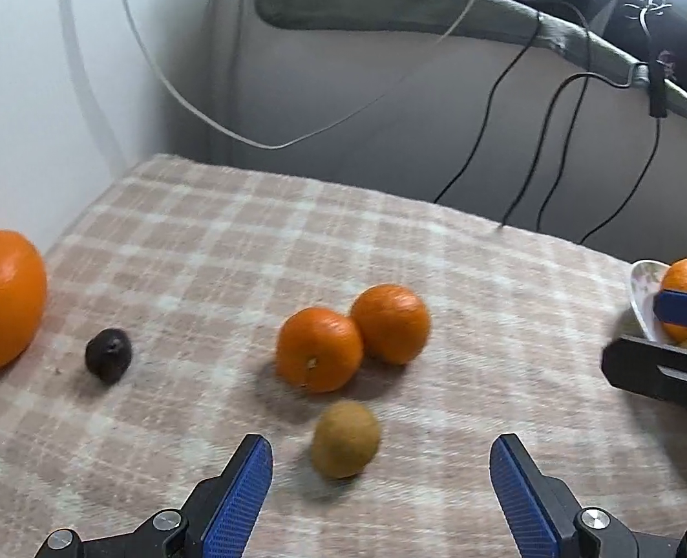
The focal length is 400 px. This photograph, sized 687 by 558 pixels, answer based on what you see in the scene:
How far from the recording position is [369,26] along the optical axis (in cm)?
34.7

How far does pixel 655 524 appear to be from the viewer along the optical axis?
4.92 inches

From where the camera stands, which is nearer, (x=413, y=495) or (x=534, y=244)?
(x=413, y=495)

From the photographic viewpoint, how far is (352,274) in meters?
0.236

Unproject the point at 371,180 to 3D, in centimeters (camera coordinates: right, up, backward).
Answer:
(3.2, 11.8, -46.2)

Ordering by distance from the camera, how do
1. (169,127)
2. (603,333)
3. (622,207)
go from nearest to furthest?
(603,333), (169,127), (622,207)

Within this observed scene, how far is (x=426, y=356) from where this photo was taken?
0.196 meters

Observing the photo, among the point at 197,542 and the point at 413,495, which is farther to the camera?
the point at 413,495

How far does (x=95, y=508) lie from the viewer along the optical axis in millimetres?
112

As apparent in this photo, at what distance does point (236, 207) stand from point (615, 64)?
40.5 cm

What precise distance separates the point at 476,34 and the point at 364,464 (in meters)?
0.395

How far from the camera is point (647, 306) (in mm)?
240

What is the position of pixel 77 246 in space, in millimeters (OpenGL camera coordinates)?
(-179, 28, -225)

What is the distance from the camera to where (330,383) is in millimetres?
163

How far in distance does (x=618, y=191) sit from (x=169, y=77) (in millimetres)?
521

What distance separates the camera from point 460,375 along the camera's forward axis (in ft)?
0.623

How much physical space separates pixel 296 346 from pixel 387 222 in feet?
0.487

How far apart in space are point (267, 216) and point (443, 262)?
0.405 feet

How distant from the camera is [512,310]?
0.233 m

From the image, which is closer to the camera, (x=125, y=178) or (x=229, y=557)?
(x=229, y=557)

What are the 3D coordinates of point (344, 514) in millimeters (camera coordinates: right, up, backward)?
(-1, -86, -129)

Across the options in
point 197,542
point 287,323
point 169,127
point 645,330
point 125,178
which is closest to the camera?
point 197,542

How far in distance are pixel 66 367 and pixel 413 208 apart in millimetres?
258
